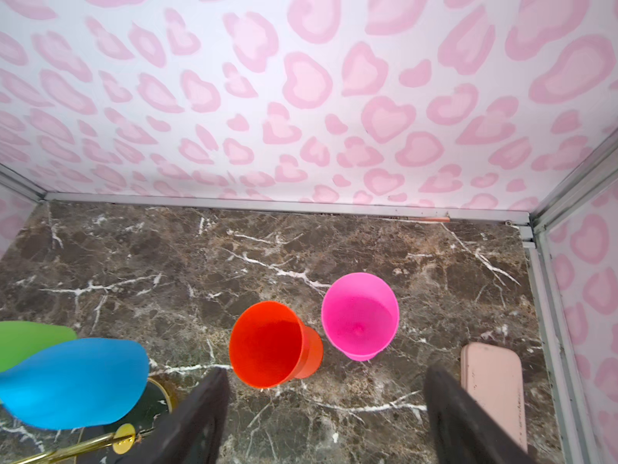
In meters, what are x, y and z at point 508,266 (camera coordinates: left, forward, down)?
(-0.339, 0.417, 0.056)

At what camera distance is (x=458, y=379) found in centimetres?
36.7

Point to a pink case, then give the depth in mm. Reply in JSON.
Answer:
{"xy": [492, 386], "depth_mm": 331}

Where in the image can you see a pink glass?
(359, 315)

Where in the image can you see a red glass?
[265, 345]

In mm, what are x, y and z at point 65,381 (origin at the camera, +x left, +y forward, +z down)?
(216, 244, 125)

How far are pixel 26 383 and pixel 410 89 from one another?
0.47 m

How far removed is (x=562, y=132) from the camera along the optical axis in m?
0.33

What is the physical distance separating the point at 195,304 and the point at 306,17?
0.46m

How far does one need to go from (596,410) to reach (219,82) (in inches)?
27.20

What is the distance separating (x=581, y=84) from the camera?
0.894ft

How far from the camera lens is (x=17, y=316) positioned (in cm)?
57.0

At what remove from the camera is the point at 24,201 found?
729 millimetres

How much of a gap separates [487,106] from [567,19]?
0.10 m

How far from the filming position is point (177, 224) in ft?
1.94

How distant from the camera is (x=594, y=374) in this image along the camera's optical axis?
0.35 meters

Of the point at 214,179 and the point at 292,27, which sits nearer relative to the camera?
the point at 292,27

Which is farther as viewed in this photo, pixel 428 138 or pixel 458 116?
pixel 428 138

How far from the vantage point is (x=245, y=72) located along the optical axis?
13.62 inches

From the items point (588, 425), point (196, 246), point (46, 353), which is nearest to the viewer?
point (46, 353)
